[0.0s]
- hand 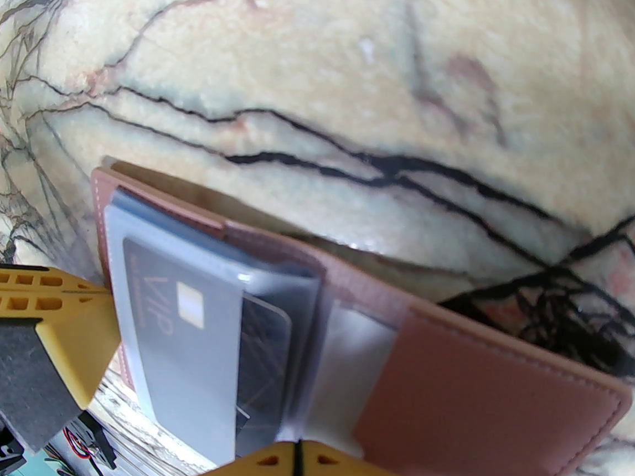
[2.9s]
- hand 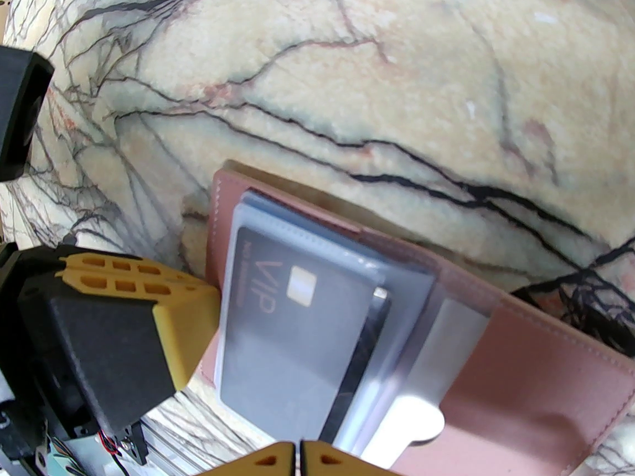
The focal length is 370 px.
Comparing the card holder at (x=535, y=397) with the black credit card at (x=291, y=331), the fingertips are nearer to the black credit card.
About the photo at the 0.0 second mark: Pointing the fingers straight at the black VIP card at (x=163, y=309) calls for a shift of 40mm left and 25mm up.
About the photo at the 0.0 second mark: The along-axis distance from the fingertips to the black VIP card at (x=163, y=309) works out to 18mm.
